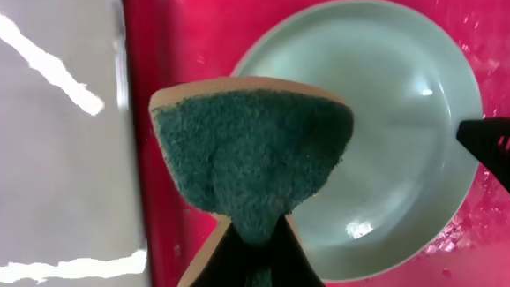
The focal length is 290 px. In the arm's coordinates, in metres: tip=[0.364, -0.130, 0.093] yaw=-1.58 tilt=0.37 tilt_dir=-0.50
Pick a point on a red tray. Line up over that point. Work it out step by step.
Red tray: pixel (202, 11)
Going straight down, the gripper lands at: (257, 230)
Gap right in the picture ≈ -0.018 m
Gap up in the picture ≈ 0.094 m
Picture right, in the arm's axes = (cos(yaw), sin(yaw)) = (cos(-1.58), sin(-1.58)) = (-0.009, -1.000)
Picture up, in the arm's axes = (-sin(yaw), cos(yaw)) = (1.000, -0.009)
Move = gap right × picture right + gap up × picture up = -0.018 × (-0.009, -1.000) + 0.094 × (1.000, -0.009) = (0.094, 0.017) m
New position = tip + move = (0.364, -0.130) + (0.094, 0.017) = (0.458, -0.113) m
Distance to move = √(0.094² + 0.017²) = 0.096 m
Lined up to begin with (within 0.02 m)? 0.096 ≥ 0.02, so no
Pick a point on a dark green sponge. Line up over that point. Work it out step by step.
Dark green sponge: pixel (253, 142)
Going straight down, the gripper lands at: (257, 230)
Gap right in the picture ≈ -0.002 m
Gap up in the picture ≈ 0.031 m
Picture right, in the arm's axes = (cos(yaw), sin(yaw)) = (cos(-1.58), sin(-1.58)) = (-0.009, -1.000)
Picture up, in the arm's axes = (-sin(yaw), cos(yaw)) = (1.000, -0.009)
Move = gap right × picture right + gap up × picture up = -0.002 × (-0.009, -1.000) + 0.031 × (1.000, -0.009) = (0.031, 0.002) m
New position = tip + move = (0.364, -0.130) + (0.031, 0.002) = (0.395, -0.128) m
Distance to move = √(0.031² + 0.002²) = 0.031 m
Lined up to begin with (within 0.02 m)? 0.031 ≥ 0.02, so no
